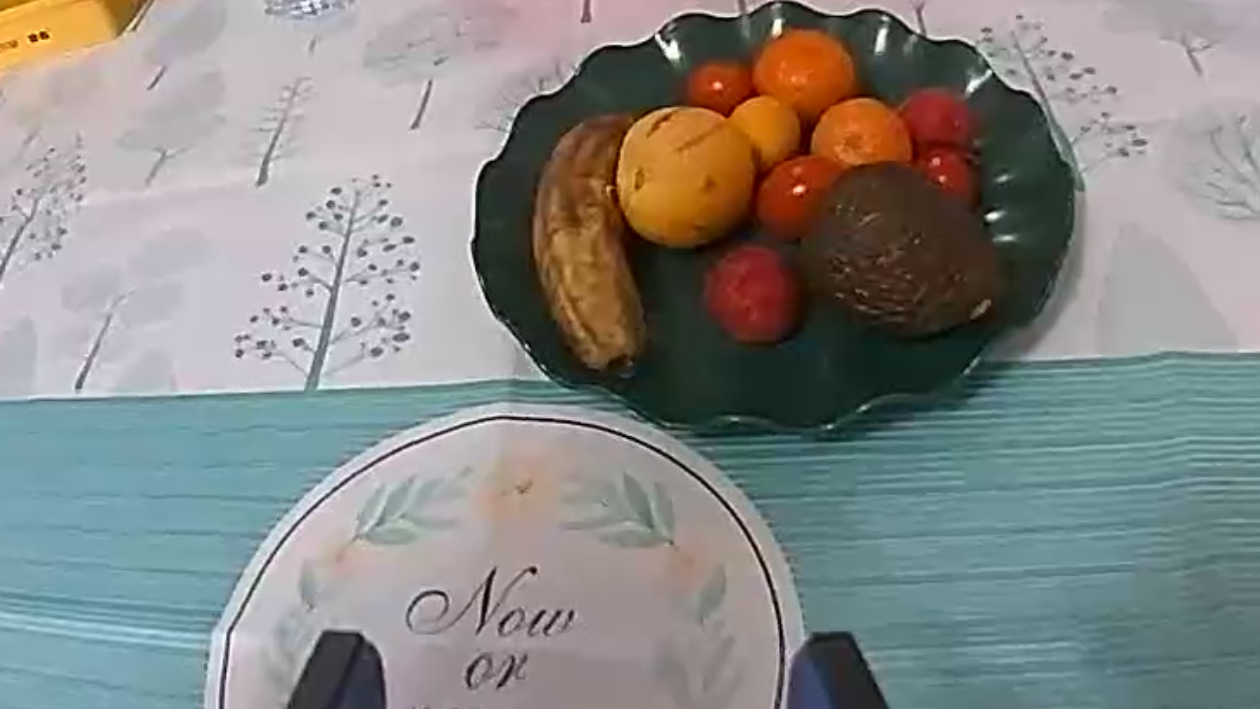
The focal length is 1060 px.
**Cropping away the half of the image with the part of the dark green scalloped plate at 835,367, which half would be kept, right or left?**
Left.

**If the brown banana were turned to face toward the avocado, which way would it face in the image, left or right?**
Right.

**Which would leave more of the scene visible when the robot holds it up to its camera, the dark green scalloped plate at 835,367 or the yellow fruit at 681,156?**
The yellow fruit.

**Would denying that the avocado is to the left of the brown banana be a mistake?**
No.

**Would a negative result for the width of the dark green scalloped plate at 835,367 minus the width of the avocado indicate a calculation mistake?**
Yes.

**If the dark green scalloped plate at 835,367 were nudged away from the picture's centre line, which way would it travel, left or right?**
Right.

